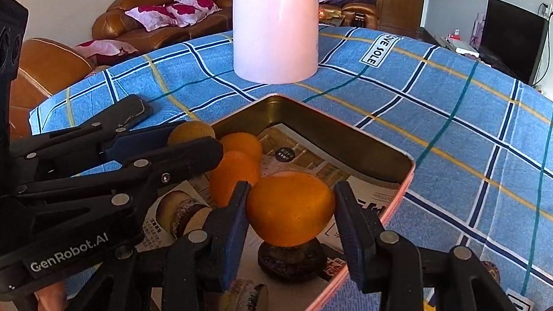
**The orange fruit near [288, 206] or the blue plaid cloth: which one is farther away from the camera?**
The blue plaid cloth

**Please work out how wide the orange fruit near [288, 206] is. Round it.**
~4 cm

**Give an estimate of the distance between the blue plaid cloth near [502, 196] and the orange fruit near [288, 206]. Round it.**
~23 cm

